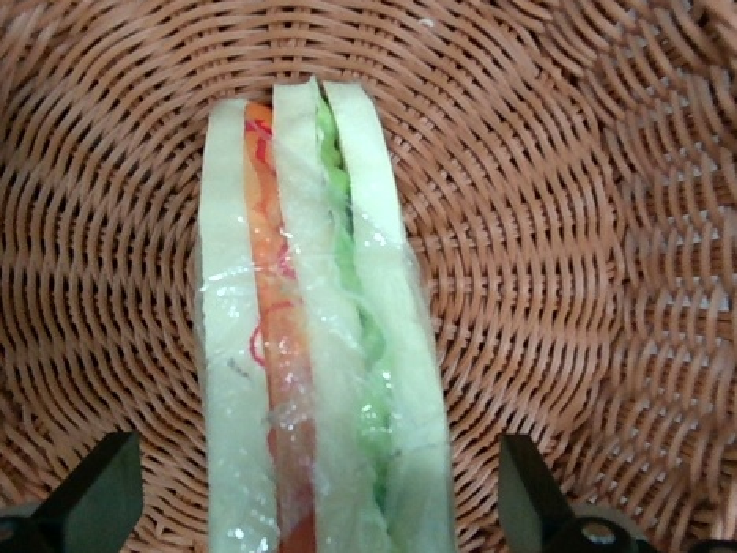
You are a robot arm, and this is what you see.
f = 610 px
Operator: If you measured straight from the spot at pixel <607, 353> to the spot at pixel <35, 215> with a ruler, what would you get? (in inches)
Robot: 7.7 inches
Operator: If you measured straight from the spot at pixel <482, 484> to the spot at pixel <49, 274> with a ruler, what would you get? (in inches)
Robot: 6.5 inches
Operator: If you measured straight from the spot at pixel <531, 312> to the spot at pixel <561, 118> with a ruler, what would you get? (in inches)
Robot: 2.5 inches
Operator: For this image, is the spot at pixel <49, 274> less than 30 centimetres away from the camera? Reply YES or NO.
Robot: YES
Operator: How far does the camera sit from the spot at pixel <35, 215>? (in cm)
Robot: 20.0 centimetres
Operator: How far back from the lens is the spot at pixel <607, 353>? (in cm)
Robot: 20.8 centimetres
